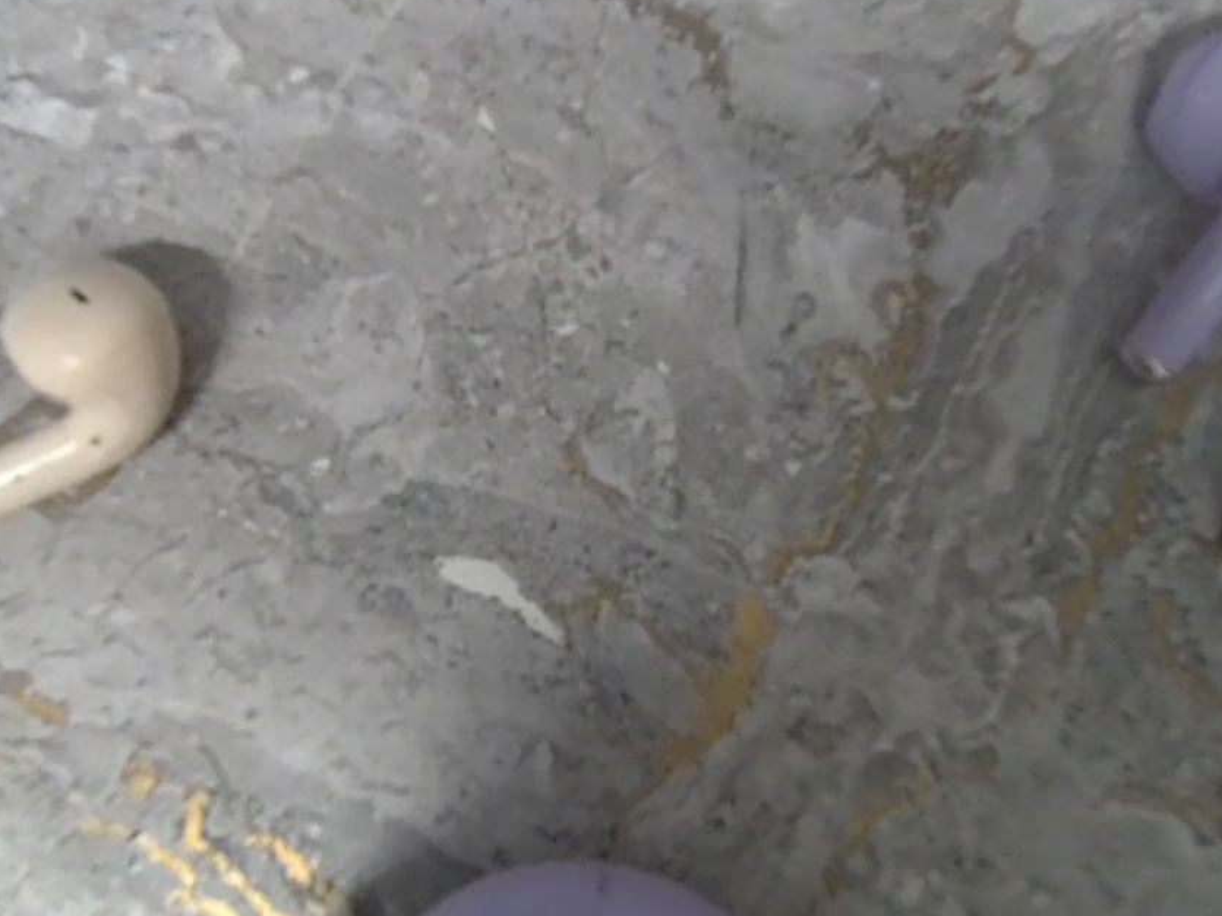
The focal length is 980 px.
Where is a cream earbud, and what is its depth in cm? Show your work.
Pixel: (87, 372)
Opposite edges: (34, 505), (125, 264)
Span in the image = √((125 - 34)² + (505 - 264)²) = 258 px
Real span ≈ 2.6 cm
Distance = focal length × real span / span in the image = 980 × 2.6 / 258 = 9.9 cm
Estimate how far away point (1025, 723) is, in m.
0.101
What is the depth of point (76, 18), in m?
0.112
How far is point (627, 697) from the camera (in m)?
0.103
